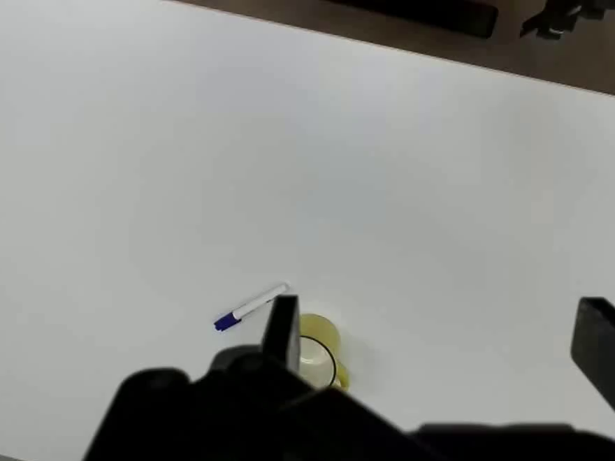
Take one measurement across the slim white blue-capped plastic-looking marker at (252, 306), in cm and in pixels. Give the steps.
True span: about 13.5 cm
Edge pixels: (215, 328), (288, 286)
Span in pixels = sqrt((288 - 215)^2 + (328 - 286)^2) = 84 px
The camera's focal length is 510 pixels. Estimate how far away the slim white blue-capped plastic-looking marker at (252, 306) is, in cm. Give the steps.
Distance = focal length * true span / span in pixels = 510 * 13.5 / 84 = 82.0 cm
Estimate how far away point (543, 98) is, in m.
0.644
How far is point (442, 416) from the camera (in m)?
0.802
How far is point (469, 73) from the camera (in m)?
0.645
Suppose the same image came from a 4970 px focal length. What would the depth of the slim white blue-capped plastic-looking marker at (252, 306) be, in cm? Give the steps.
Distance = focal length * true span / span in pixels = 4970 * 13.5 / 84 = 798.8 cm
